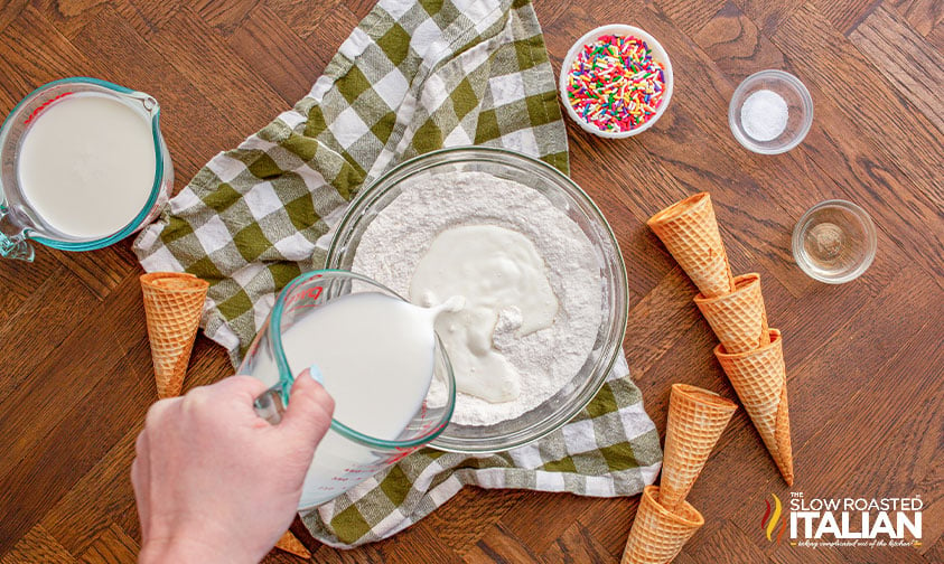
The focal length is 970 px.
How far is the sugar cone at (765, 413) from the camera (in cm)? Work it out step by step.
Endpoints: (716, 345), (791, 485)
Actual size ≈ 12.5 cm
Apparent size = √((791 - 716)² + (485 - 345)²) = 159 px
Distance = focal length × actual size / apparent size = 970 × 12.5 / 159 = 76.3 cm
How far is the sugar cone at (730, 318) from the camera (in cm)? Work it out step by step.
Endpoints: (733, 278), (763, 342)
Actual size ≈ 5.6 cm
Apparent size = √((763 - 733)² + (342 - 278)²) = 71 px
Distance = focal length × actual size / apparent size = 970 × 5.6 / 71 = 76.5 cm
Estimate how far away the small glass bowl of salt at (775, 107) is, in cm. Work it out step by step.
Endpoints: (727, 112), (813, 112)
Actual size ≈ 7.0 cm
Apparent size = 813 - 727 = 86 px
Distance = focal length × actual size / apparent size = 970 × 7.0 / 86 = 79.0 cm
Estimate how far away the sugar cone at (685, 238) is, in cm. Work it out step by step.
Endpoints: (675, 202), (707, 297)
Actual size ≈ 7.8 cm
Apparent size = √((707 - 675)² + (297 - 202)²) = 100 px
Distance = focal length × actual size / apparent size = 970 × 7.8 / 100 = 75.7 cm
